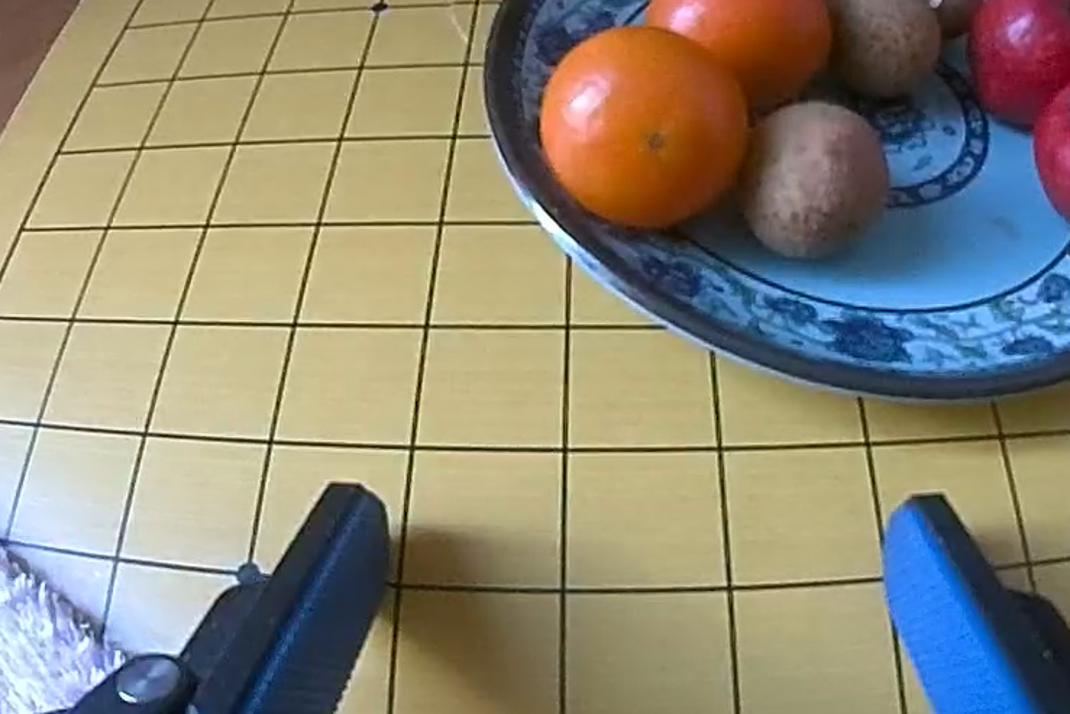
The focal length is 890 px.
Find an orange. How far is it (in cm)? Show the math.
Position in the image: (640, 116)
Edge pixels: (549, 80), (735, 173)
Span in the image = √((735 - 549)² + (173 - 80)²) = 208 px
Physical span ≈ 3.3 cm
Depth = focal length × physical span / span in the image = 890 × 3.3 / 208 = 14.1 cm
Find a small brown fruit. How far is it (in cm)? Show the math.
Position in the image: (810, 189)
Edge pixels: (739, 203), (883, 155)
Span in the image = √((883 - 739)² + (203 - 155)²) = 152 px
Physical span ≈ 2.5 cm
Depth = focal length × physical span / span in the image = 890 × 2.5 / 152 = 14.6 cm
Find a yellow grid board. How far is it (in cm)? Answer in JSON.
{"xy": [238, 267], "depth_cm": 15.3}
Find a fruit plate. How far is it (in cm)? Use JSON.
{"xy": [970, 293], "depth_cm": 14.8}
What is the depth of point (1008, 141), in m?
0.172
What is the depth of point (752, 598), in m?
0.120
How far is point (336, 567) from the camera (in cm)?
9.8
